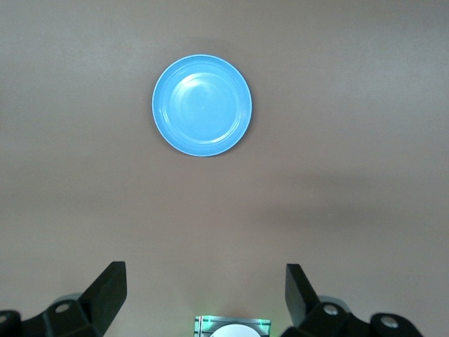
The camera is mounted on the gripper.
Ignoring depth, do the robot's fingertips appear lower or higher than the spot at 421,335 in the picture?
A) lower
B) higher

B)

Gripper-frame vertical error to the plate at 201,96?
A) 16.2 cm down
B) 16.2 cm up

B)

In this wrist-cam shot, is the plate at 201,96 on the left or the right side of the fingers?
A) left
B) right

A)

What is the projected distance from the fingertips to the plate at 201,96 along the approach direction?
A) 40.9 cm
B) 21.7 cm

A)

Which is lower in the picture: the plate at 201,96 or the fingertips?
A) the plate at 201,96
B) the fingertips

B)

